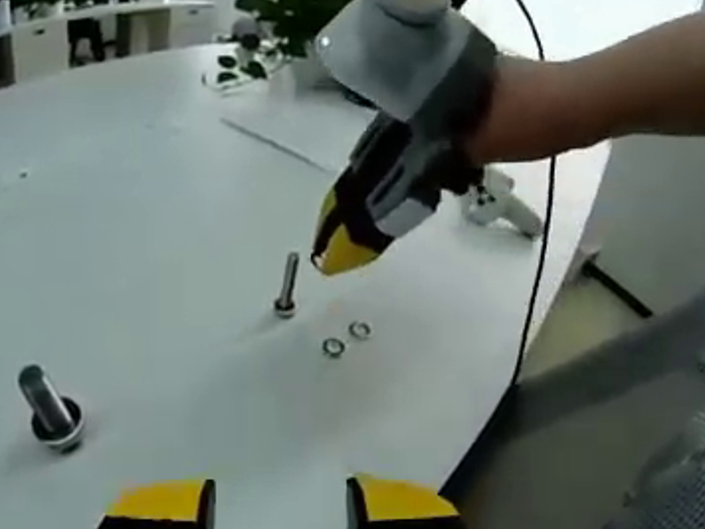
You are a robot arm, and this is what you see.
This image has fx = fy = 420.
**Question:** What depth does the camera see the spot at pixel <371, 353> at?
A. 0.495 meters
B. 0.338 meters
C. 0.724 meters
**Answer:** B

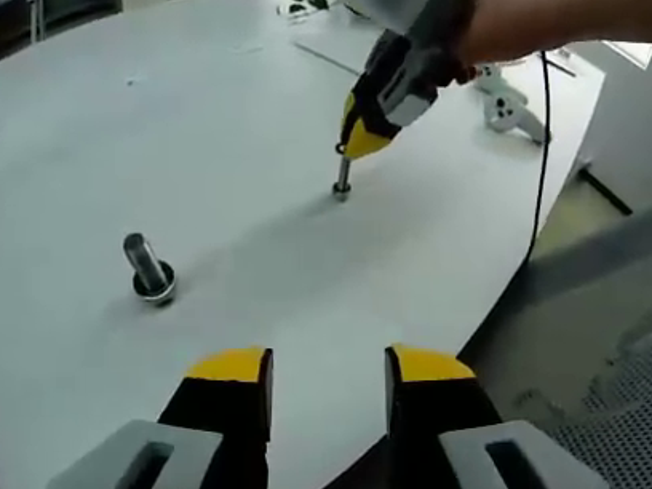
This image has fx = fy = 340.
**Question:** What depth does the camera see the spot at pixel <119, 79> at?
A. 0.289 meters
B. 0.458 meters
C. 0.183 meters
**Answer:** B

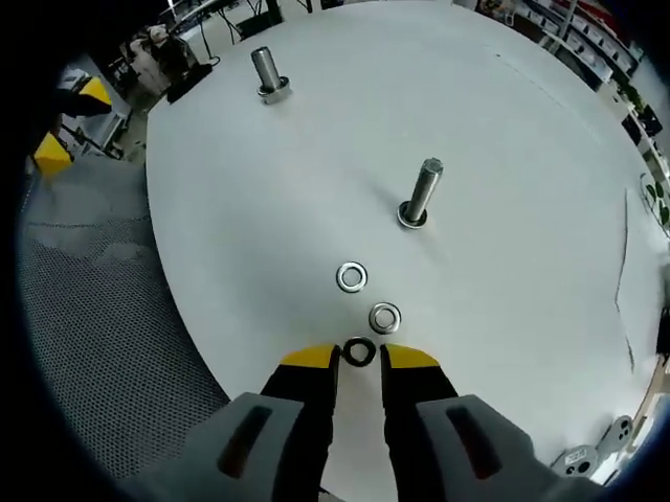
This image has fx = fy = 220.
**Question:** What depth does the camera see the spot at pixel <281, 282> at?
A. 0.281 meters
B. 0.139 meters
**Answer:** B

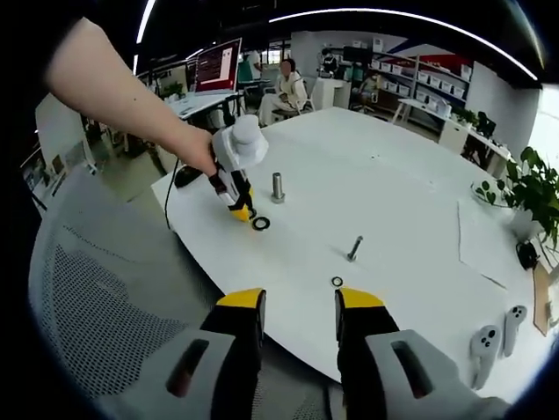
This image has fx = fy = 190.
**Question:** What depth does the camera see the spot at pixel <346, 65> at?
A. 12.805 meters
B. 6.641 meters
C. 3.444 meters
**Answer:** C

